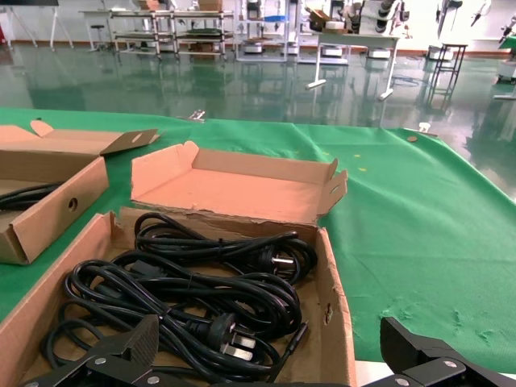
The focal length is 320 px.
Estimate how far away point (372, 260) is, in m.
0.346
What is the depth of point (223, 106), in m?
3.078
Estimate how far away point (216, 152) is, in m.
0.542
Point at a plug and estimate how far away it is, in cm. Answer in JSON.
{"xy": [219, 334], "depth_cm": 23.3}
